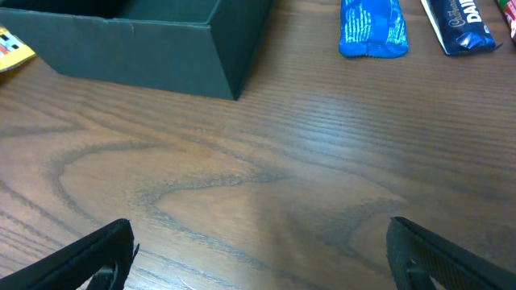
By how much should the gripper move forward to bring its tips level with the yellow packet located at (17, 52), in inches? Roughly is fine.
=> 9 inches.
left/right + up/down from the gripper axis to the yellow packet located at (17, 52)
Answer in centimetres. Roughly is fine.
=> It's 27 centimetres to the left and 4 centimetres up in the gripper's frame.
